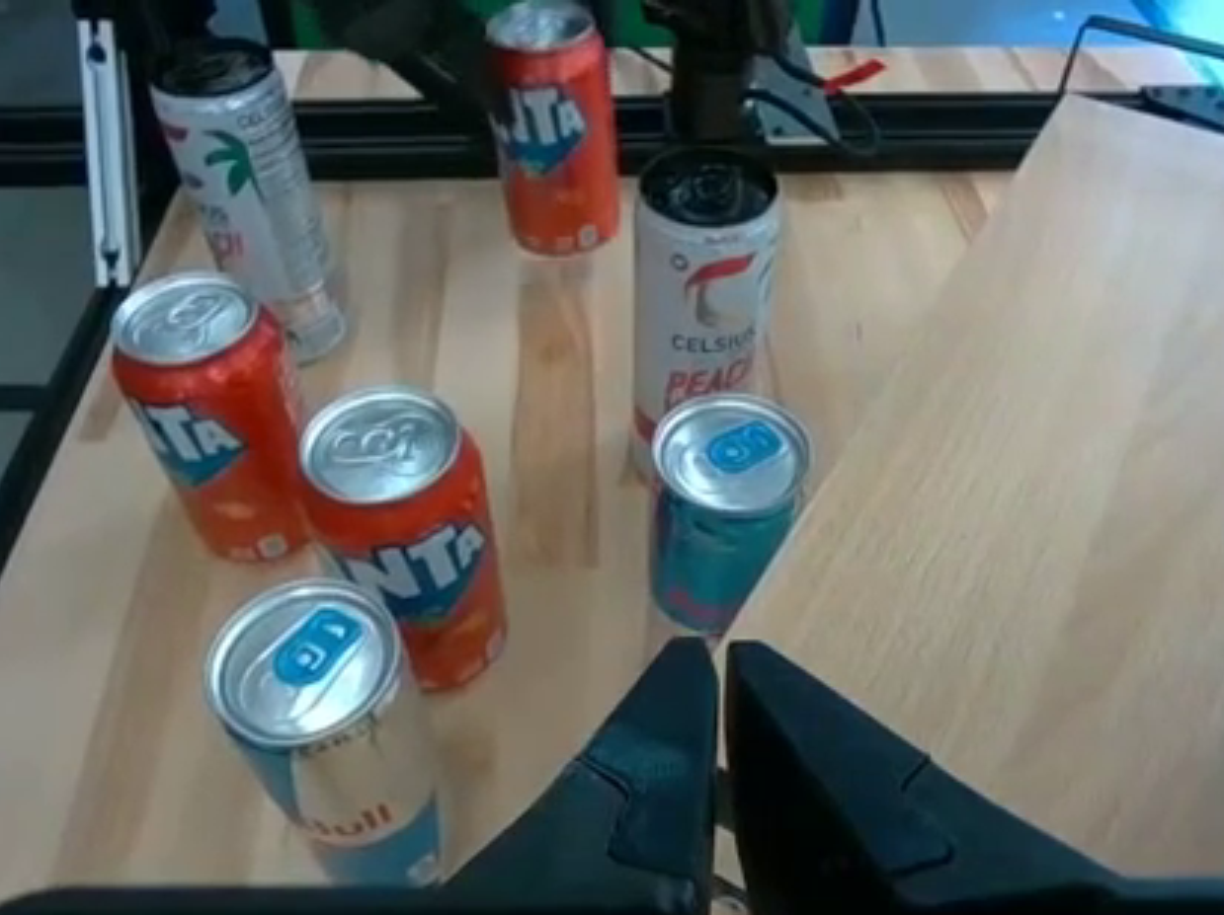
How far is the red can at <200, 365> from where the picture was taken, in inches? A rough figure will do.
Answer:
14 in
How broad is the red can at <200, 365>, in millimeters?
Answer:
59 mm
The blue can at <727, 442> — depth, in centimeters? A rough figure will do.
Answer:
31 cm
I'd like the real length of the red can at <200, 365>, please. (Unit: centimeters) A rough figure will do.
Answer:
13 cm
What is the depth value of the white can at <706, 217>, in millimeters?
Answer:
360 mm
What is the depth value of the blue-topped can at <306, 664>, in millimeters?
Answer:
260 mm
